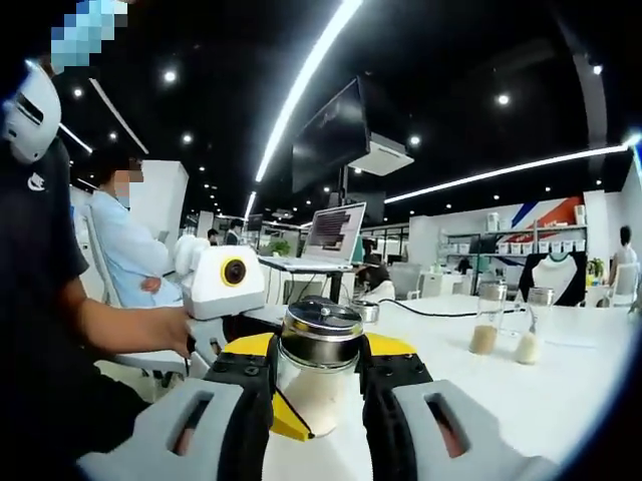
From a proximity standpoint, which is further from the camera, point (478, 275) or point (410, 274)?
point (478, 275)

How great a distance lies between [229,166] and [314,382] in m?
5.368

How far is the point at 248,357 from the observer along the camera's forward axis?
0.076 m

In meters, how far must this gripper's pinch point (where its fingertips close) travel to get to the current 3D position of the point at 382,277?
2.253

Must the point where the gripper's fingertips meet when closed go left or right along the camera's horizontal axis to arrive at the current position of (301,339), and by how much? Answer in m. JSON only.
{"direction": "left", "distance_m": 0.019}

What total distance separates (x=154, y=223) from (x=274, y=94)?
3449mm

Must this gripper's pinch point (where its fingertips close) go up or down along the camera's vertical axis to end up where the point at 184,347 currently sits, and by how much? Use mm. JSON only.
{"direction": "down", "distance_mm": 61}

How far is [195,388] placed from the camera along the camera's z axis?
0.048m

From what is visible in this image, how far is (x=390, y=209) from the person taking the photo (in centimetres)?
565.6

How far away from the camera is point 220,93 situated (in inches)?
89.93

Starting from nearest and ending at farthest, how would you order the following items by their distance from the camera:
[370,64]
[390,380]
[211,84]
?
[390,380]
[370,64]
[211,84]

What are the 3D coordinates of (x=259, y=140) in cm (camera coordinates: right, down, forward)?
(-112.9, -189.6, 362.3)

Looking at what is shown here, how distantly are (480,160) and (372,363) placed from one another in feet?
14.785

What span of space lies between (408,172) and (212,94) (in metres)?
4.071

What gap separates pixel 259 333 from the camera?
178 mm

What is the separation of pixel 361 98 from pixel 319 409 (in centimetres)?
83.2

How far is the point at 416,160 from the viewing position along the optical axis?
3.637 meters

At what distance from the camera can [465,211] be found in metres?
4.583

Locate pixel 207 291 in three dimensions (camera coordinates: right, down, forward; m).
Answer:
(-0.090, 0.041, 0.151)

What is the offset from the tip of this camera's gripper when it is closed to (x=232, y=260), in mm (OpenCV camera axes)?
(-83, -38, 39)

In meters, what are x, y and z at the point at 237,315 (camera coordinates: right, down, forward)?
(-0.075, 0.069, 0.176)

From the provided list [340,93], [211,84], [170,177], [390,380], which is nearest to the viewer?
[390,380]

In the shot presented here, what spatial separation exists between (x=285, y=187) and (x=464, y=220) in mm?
4979

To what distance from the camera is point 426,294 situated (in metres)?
3.141

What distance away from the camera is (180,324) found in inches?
6.85

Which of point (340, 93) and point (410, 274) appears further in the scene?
point (410, 274)

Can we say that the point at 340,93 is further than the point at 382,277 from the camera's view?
No
